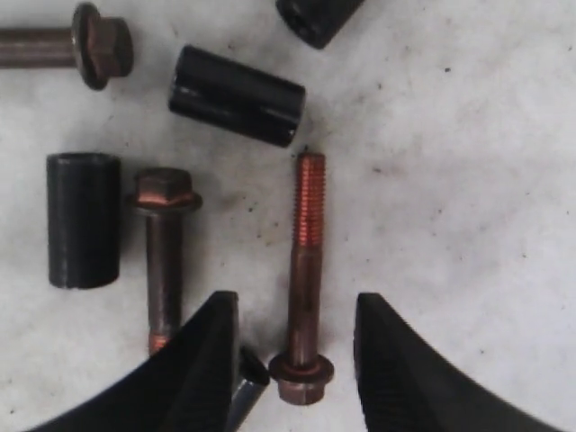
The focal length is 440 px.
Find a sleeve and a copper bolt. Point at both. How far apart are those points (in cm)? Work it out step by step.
Sleeve: at (83, 220), depth ≈ 11.4 cm
Copper bolt: at (307, 287), depth ≈ 13.3 cm
Offset across the image ≈ 6.1 cm
Depth offset = 13.3 − 11.4 = 1.9 cm
Total distance = √(offset across the image² + depth offset²) = √(6.1² + 1.9²) = 6.4 cm
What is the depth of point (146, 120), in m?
0.126
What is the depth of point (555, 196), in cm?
15.0
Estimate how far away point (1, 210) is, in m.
0.126
